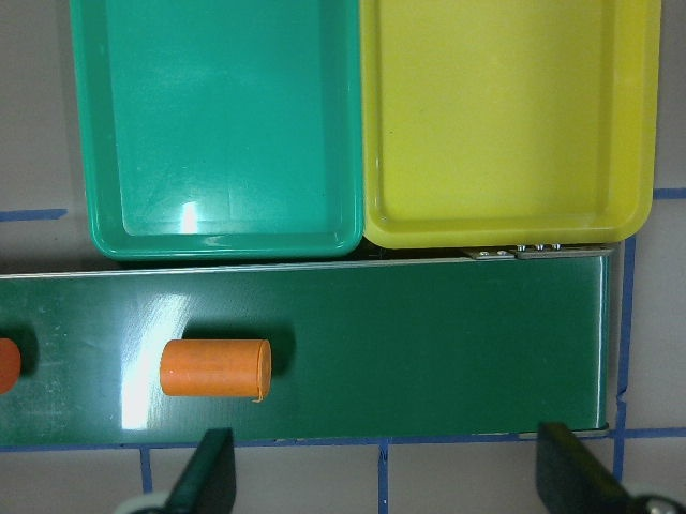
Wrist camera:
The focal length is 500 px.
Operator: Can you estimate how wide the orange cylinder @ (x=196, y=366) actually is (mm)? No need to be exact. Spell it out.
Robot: forty-five millimetres
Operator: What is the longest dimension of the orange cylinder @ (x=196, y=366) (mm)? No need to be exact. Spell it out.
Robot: eighty-eight millimetres
